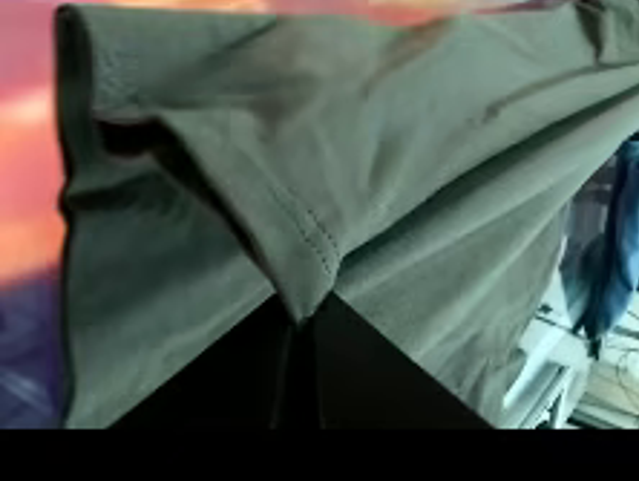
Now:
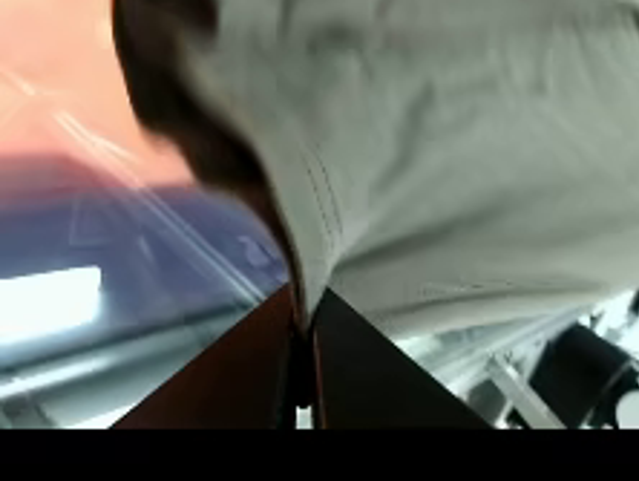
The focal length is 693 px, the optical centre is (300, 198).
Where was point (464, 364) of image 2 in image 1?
out of view
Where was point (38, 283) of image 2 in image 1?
out of view
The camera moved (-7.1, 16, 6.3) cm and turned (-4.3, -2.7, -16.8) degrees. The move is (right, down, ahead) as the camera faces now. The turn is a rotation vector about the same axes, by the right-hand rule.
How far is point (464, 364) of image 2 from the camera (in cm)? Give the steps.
In image 1: out of view, so can't triangulate
Depth by eye ~ 62.9 cm
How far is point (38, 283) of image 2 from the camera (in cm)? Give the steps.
In image 1: out of view, so can't triangulate
Depth by eye ~ 28.1 cm
